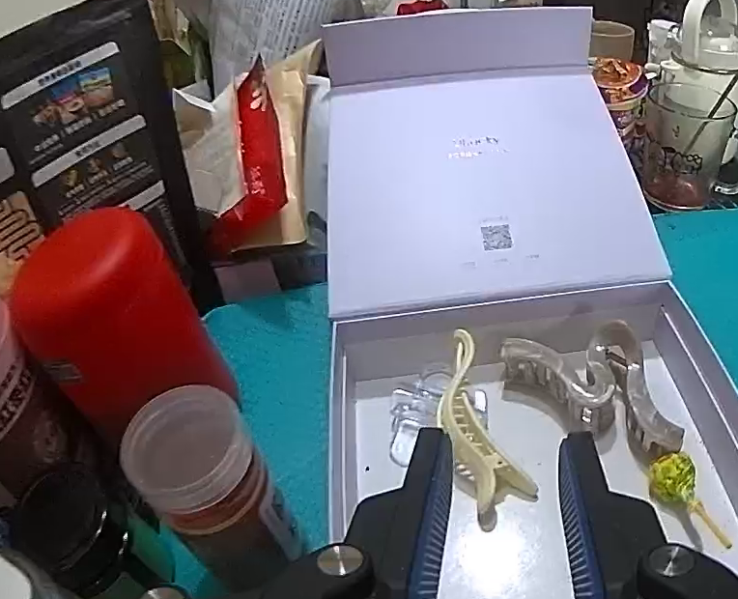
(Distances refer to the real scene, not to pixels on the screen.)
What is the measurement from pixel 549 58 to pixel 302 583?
1.573 ft

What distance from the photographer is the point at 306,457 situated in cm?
36.3

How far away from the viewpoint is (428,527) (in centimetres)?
9.2

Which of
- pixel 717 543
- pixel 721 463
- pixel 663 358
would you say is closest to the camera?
pixel 717 543

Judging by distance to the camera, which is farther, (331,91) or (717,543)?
(331,91)

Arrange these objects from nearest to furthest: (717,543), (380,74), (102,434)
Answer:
1. (717,543)
2. (102,434)
3. (380,74)

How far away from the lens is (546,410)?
0.356 meters

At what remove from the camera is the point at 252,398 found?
404 millimetres

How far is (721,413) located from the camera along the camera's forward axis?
289 millimetres

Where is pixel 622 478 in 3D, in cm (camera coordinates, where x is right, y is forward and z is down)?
(14.3, 30.9, 10.6)

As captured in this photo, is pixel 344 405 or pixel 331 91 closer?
pixel 344 405

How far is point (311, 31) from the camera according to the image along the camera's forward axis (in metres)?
0.522

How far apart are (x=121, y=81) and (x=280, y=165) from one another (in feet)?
0.433

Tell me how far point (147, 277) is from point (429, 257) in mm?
176

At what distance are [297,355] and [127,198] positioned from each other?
0.163m

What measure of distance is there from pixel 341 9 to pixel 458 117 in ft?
0.670

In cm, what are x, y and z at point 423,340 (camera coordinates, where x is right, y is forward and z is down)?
(3.5, 37.8, 2.6)

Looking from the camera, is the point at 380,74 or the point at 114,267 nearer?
the point at 114,267

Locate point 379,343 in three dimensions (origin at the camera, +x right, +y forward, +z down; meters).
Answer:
(0.006, 0.379, 0.028)

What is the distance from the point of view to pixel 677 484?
27.7cm

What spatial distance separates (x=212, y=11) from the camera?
1.850 ft

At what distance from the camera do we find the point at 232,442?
235mm

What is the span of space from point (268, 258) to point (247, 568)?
24.9cm
